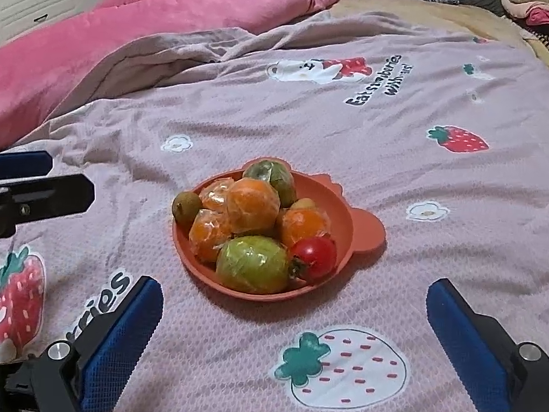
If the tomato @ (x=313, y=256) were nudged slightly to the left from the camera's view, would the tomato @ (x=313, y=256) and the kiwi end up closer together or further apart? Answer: Closer together
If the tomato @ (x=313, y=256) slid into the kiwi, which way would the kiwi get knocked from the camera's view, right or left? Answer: Left
